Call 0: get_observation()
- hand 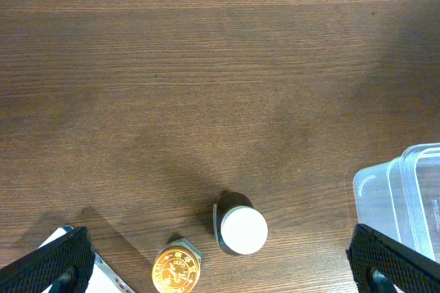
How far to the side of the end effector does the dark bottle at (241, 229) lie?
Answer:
Right: 0.5 inches
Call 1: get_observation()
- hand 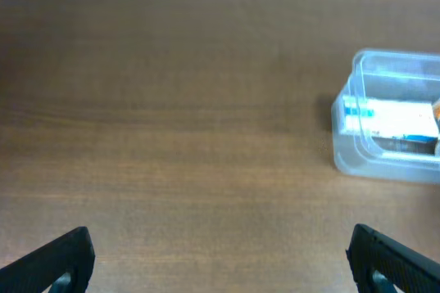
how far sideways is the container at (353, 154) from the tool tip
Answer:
Right: 6.1 inches
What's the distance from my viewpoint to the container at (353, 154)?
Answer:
Roughly 12.4 inches
